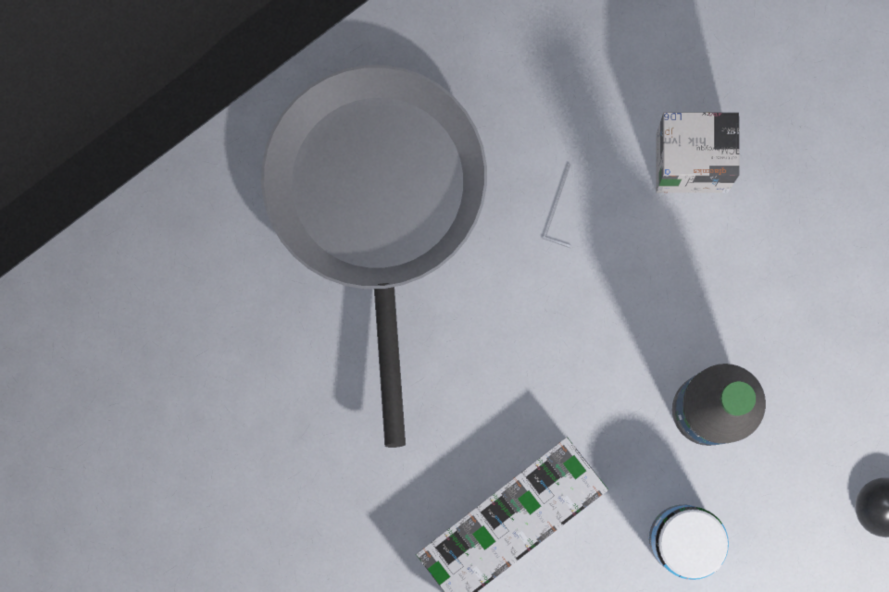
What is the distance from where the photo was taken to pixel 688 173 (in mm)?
1818

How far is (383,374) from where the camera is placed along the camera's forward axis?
1873 mm

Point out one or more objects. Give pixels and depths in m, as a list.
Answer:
- bottle (719, 405): 1.650 m
- box (697, 153): 1.819 m

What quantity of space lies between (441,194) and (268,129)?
203 millimetres

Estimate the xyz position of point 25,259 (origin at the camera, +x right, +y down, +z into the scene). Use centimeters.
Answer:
(-45.6, -4.0, 196.7)

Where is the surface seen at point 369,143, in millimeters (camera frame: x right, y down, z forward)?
(-81, -165, 1954)

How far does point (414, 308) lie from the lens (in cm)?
193.9

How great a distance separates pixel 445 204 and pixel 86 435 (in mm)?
459

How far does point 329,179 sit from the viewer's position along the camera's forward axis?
76.89 inches

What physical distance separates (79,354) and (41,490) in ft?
0.496

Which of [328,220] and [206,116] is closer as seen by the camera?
[328,220]

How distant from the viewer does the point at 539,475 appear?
1845mm

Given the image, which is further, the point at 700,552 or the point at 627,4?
the point at 627,4

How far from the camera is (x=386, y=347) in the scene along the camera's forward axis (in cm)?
187.9

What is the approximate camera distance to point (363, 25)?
1.972m

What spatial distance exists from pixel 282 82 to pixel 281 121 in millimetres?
67

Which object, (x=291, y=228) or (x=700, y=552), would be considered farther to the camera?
(x=291, y=228)

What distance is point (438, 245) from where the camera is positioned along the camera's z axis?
193.4 cm
